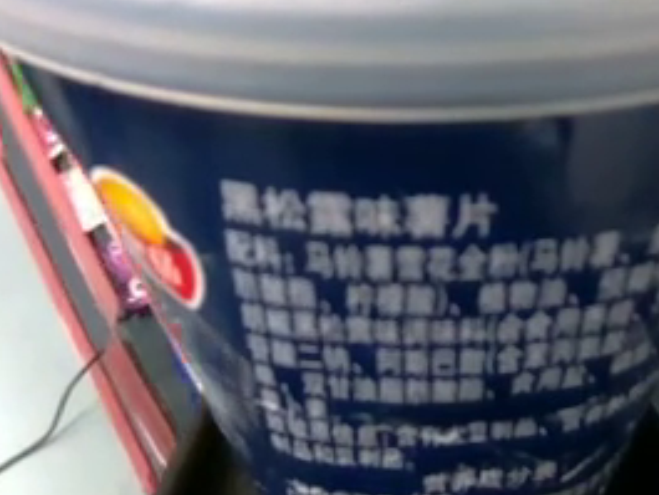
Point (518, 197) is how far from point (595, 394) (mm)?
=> About 21mm apart.
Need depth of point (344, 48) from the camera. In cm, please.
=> Approximately 3.7cm.
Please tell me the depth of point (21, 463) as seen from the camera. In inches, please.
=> The depth is 44.1in.
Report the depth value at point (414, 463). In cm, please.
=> Approximately 6.0cm.
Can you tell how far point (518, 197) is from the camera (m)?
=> That's 0.042m.
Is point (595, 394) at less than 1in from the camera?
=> No.
